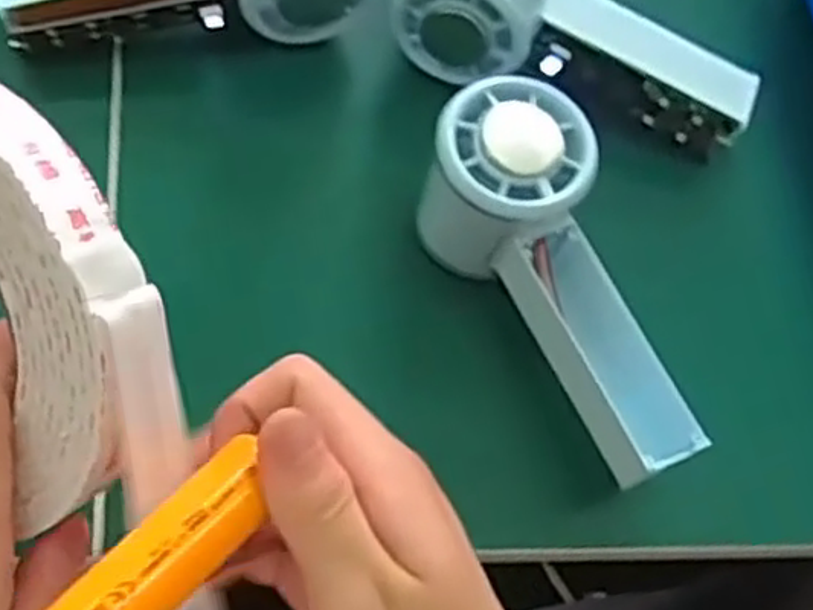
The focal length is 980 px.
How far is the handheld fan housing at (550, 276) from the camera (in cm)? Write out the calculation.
Edges: (474, 82), (627, 489)
Real size: about 16.4 cm
Size in pixels = sqrt((627 - 474)^2 + (489 - 82)^2) = 435 px
Depth = focal length * real size / size in pixels = 980 * 16.4 / 435 = 36.9 cm
